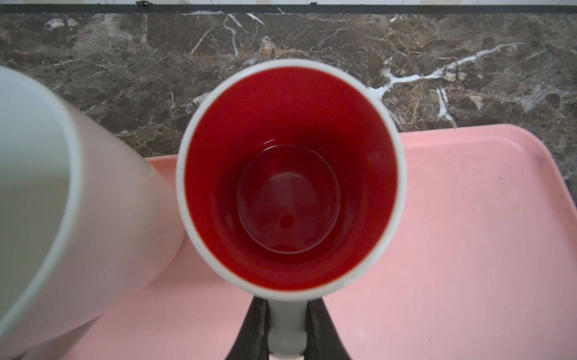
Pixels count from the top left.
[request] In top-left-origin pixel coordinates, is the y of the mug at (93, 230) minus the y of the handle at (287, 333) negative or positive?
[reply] negative
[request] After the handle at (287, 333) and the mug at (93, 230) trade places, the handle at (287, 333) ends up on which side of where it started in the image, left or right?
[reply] left
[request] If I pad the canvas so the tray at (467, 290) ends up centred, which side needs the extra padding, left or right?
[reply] right
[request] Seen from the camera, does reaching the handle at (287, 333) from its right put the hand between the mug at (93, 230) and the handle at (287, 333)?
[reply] no
